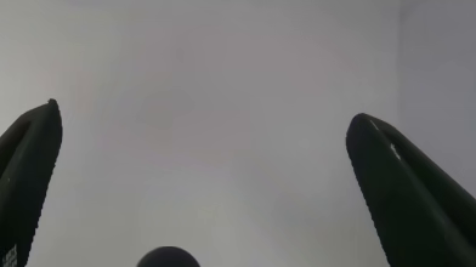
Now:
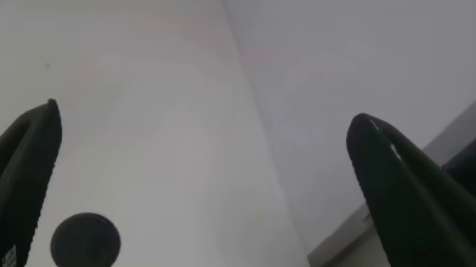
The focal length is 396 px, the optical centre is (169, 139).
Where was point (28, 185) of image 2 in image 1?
on the gripper
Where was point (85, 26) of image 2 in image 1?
[234, 10]
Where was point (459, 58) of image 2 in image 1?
out of view
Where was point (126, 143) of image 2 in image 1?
[241, 178]
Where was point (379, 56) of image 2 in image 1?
out of view
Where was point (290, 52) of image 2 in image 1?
out of view
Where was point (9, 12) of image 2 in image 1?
out of view
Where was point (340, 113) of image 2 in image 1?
out of view
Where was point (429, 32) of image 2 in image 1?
out of view
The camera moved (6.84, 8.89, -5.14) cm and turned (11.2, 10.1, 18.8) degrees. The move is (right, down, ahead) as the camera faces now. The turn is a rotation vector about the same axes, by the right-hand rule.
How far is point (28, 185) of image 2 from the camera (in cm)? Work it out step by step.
Same point in image 1: it moves with the camera, so can't triangulate
Estimated depth ~ 9.7 cm
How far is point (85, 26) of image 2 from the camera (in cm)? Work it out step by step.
Same point in image 1: (234, 10)
Lens distortion: small
Corrected for the turn = (234, 10) rotated by (-11.2, -10.1, -18.8) degrees = (133, 89)
Shift in y = 89 - 26 = 63 px
Pixels from centre = 89 - 139 = -50 px
Depth = (focal length * move down - pixels from centre * move ahead) / shift = (396 * 8.89 - (-50) * (-5.14)) / 63 = (3520.44 - 257) / 63 = 3263.44 / 63 = 51.8 cm
